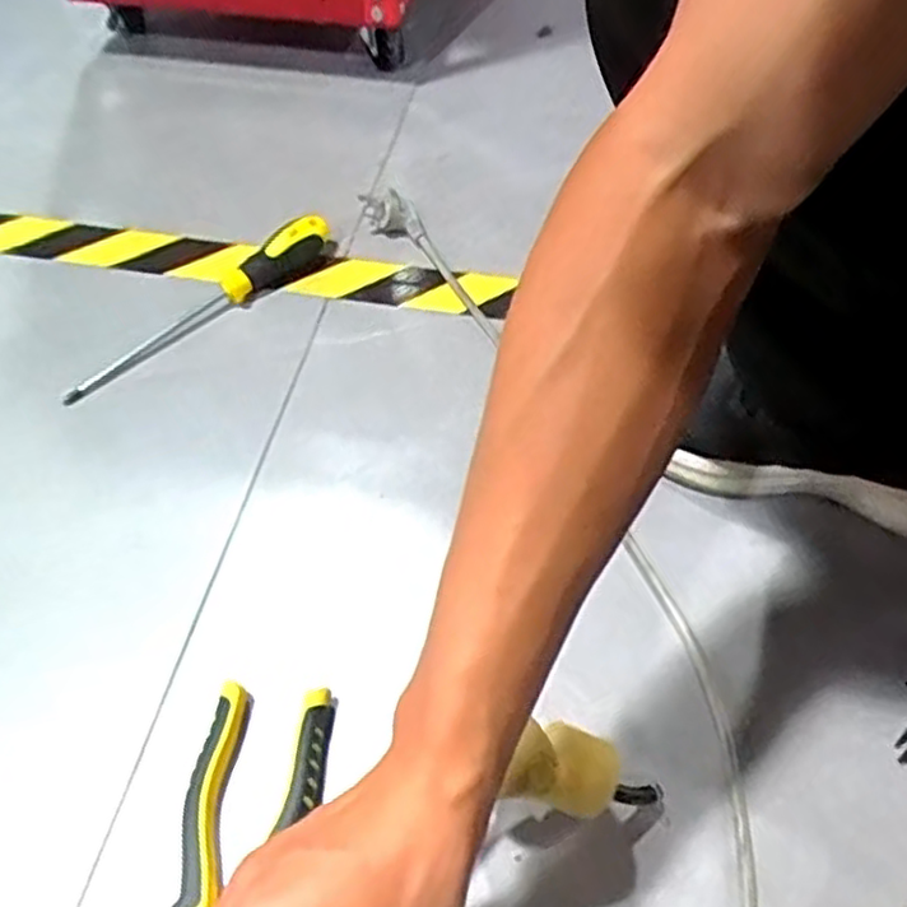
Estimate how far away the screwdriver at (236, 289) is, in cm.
67.5
